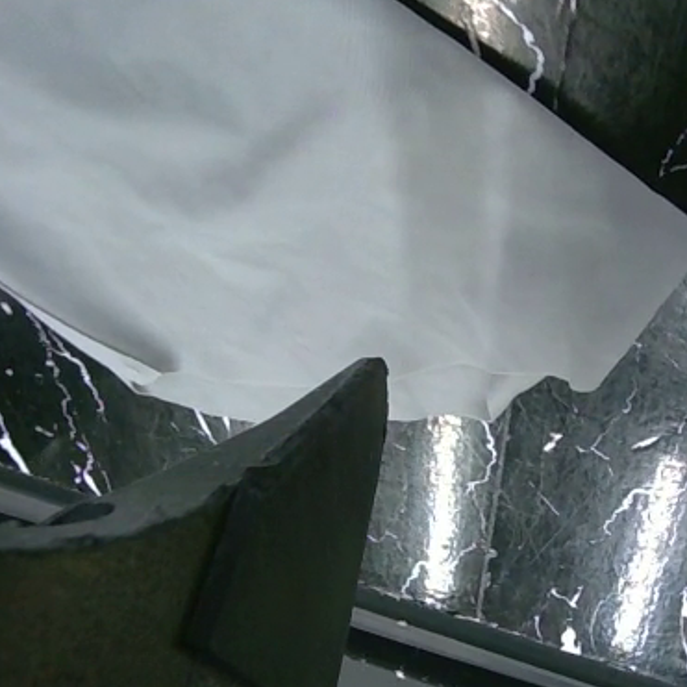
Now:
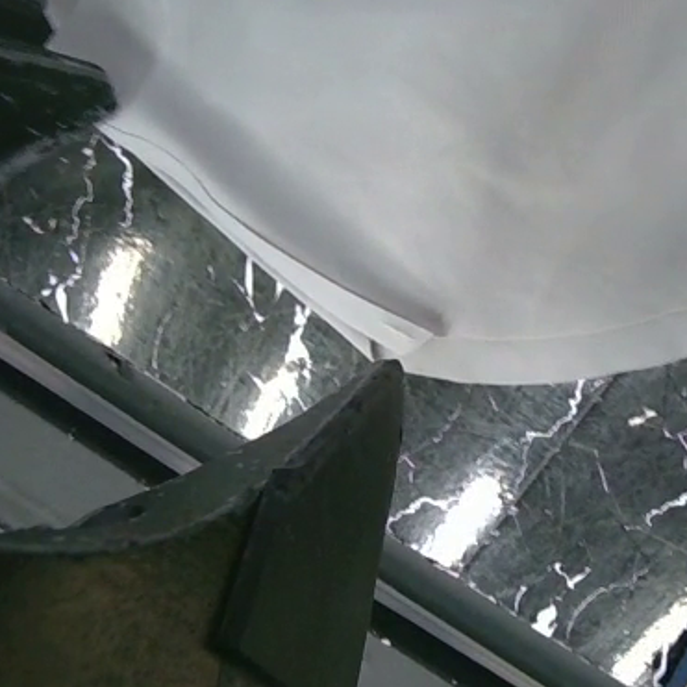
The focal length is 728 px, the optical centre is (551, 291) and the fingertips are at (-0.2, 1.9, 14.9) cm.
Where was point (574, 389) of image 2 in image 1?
[485, 434]
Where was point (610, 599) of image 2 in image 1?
[612, 608]
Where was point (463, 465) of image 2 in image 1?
[434, 525]
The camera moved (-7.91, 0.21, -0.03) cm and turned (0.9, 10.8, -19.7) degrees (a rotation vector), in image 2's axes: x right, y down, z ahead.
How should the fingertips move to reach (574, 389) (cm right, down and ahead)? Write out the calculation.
Match in image 1: (485, 434)
Lens distortion: small
Without the rotation = (485, 434) rotated by (-0.9, -10.8, 19.7) degrees = (296, 396)
Parallax in x = 296 − 574 = -278 px
Pixels from centre = 296 − 551 = -255 px
Depth = (focal length × move right − pixels from centre × move ahead) ÷ parallax = (728 × (-7.91) − (-255) × (-0.03)) ÷ (-278) = (-5758.48 − 7.65) ÷ (-278) = -5766.13 ÷ (-278) = 20.7 cm
Right of the camera = (x − centre x) × depth ÷ focal length = (574 − 551) × 20.7 ÷ 728 = 0.7 cm
Down from the camera = (y − centre y) × depth ÷ focal length = (389 − 291) × 20.7 ÷ 728 = 2.8 cm
From the fingertips = (right, down, depth) − fingertips = (0.7, 2.8, 20.7) − (-0.2, 1.9, 14.9) = (0.9, 0.9, 5.8) cm
Would closing now pinch that exact spot? no
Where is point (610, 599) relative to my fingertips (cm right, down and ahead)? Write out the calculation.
Match in image 1: (612, 608)
Lens distortion: small
Without the rotation = (612, 608) rotated by (-0.9, -10.8, 19.7) degrees = (362, 605)
Parallax in x = 362 − 610 = -248 px
Pixels from centre = 362 − 551 = -189 px
Depth = (focal length × move right − pixels from centre × move ahead) ÷ parallax = (728 × (-7.91) − (-189) × (-0.03)) ÷ (-248) = (-5758.48 − 5.67) ÷ (-248) = -5764.15 ÷ (-248) = 23.2 cm
Right of the camera = (x − centre x) × depth ÷ focal length = (610 − 551) × 23.2 ÷ 728 = 1.9 cm
Down from the camera = (y − centre y) × depth ÷ focal length = (599 − 291) × 23.2 ÷ 728 = 9.8 cm
From the fingertips = (right, down, depth) − fingertips = (1.9, 9.8, 23.2) − (-0.2, 1.9, 14.9) = (2.1, 7.9, 8.3) cm
Would closing now pinch that exact spot? no
